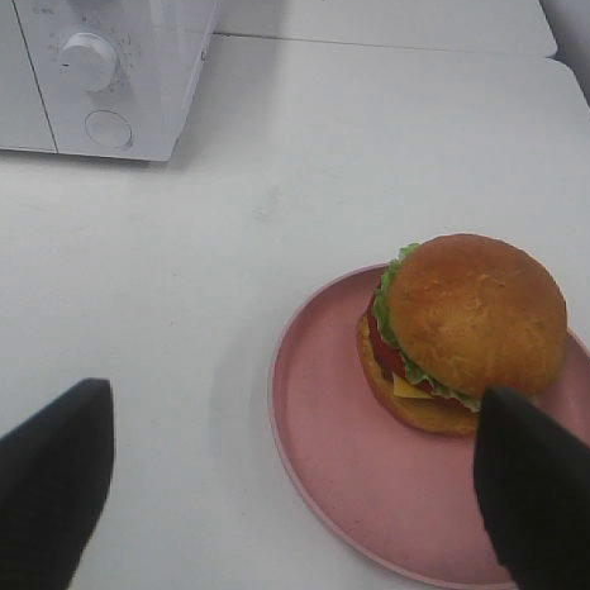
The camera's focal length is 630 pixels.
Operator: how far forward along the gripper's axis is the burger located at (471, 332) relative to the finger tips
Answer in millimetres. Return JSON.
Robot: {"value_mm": 182}
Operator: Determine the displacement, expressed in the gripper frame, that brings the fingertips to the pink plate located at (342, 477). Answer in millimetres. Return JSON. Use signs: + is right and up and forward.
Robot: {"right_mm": 26, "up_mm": -167, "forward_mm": 188}
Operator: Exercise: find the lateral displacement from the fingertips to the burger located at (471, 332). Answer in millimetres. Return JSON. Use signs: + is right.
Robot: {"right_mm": 89}
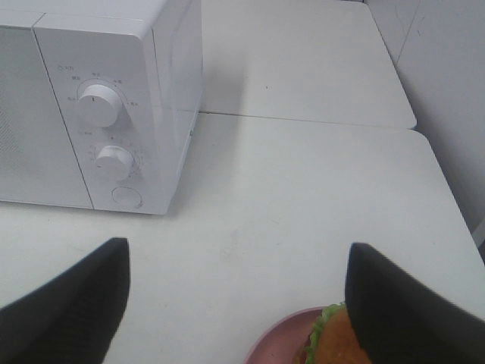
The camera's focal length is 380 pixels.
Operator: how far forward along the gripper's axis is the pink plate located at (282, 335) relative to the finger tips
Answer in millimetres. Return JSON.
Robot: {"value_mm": 185}
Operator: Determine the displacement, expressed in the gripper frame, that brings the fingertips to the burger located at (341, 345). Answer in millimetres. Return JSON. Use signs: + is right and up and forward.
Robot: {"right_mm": 78, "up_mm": -159, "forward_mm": 123}
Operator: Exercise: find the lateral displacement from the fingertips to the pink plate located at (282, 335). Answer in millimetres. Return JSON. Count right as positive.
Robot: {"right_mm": 42}
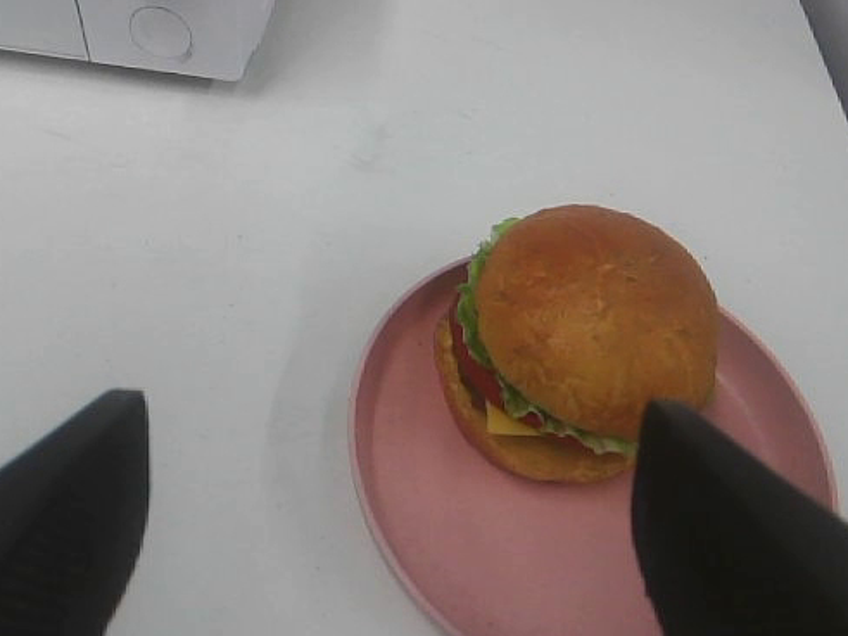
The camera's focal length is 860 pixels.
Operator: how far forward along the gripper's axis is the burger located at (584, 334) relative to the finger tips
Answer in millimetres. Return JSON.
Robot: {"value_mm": 181}
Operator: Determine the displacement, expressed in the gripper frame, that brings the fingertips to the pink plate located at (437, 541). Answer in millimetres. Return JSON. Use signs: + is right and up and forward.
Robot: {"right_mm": 18, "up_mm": -166, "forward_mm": 177}
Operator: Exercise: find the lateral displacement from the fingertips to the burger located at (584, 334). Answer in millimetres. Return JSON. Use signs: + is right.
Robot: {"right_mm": 71}
